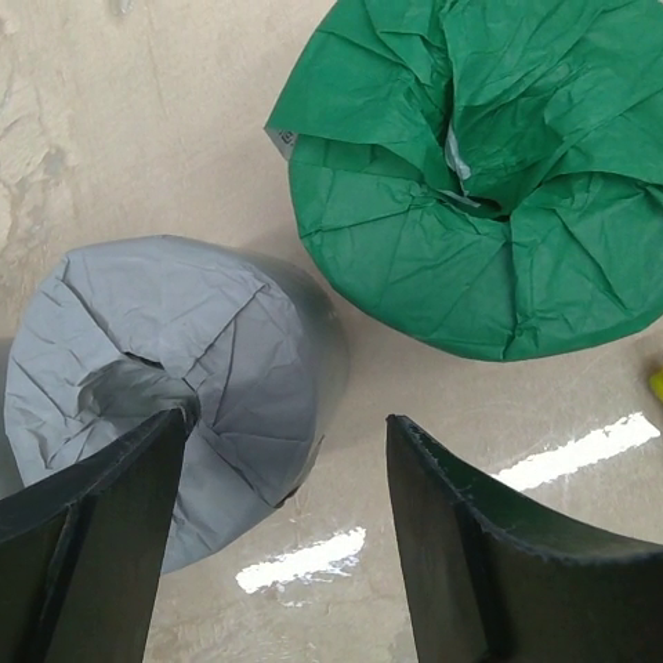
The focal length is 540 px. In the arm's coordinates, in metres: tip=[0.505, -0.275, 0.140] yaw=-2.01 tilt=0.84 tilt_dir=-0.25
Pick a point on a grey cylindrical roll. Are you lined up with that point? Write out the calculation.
Grey cylindrical roll: at (140, 325)
Going straight down, the gripper lands at: (289, 419)
Offset right in the image ≈ -0.045 m
Offset up in the image ≈ 0.027 m
Image right, in the arm's axes = (cos(yaw), sin(yaw)) = (cos(-2.01), sin(-2.01)) = (-0.425, -0.905)
Image up, in the arm's axes = (-sin(yaw), cos(yaw)) = (0.905, -0.425)
Move = offset right * image right + offset up * image up = -0.045 * (-0.425, -0.905) + 0.027 * (0.905, -0.425) = (0.044, 0.029) m
Goal = tip + move = (0.505, -0.275) + (0.044, 0.029) = (0.549, -0.246) m
Distance to move = sqrt(0.044^2 + 0.029^2) = 0.053 m
Lined up (within 0.02 m)? 0.053 >= 0.02, so no
